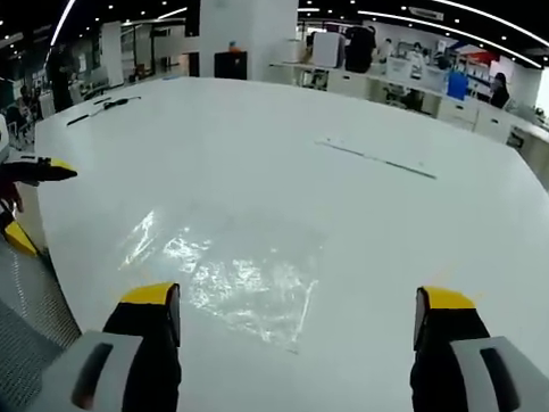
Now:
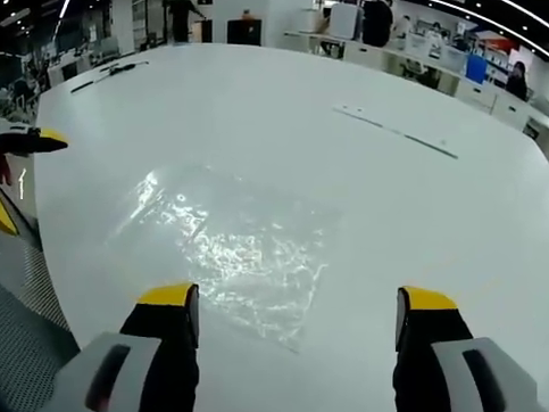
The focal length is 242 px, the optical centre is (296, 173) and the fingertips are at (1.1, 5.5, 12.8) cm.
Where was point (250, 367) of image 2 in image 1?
[255, 368]
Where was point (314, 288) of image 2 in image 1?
[307, 301]
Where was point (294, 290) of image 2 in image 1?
[290, 303]
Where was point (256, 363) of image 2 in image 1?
[260, 365]
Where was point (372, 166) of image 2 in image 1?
[355, 193]
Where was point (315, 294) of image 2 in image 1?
[309, 306]
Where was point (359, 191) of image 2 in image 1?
[343, 216]
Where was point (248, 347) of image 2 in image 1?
[251, 352]
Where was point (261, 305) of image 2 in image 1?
[262, 316]
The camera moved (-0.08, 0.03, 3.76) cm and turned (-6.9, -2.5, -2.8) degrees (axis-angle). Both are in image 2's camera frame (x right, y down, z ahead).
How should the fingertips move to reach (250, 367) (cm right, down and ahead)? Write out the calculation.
In image 1: (255, 368)
Lens distortion: too large to triangulate
Depth by eye: about 13.5 cm
Right of the camera: about -3.4 cm
Down from the camera: about 14.3 cm
From the fingertips = (right, down, depth) - fingertips = (-3.4, 14.3, 13.5) - (1.1, 5.5, 12.8) = (-4.5, 8.8, 0.7) cm
If I closed now, would that point be between the fingertips? no
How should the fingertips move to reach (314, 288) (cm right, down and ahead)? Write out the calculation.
In image 1: (307, 301)
Lens distortion: too large to triangulate
Depth by eye: about 19.8 cm
Right of the camera: about 1.6 cm
Down from the camera: about 10.2 cm
From the fingertips = (right, down, depth) - fingertips = (1.6, 10.2, 19.8) - (1.1, 5.5, 12.8) = (0.5, 4.7, 7.0) cm
If I closed now, would that point be between the fingertips? no
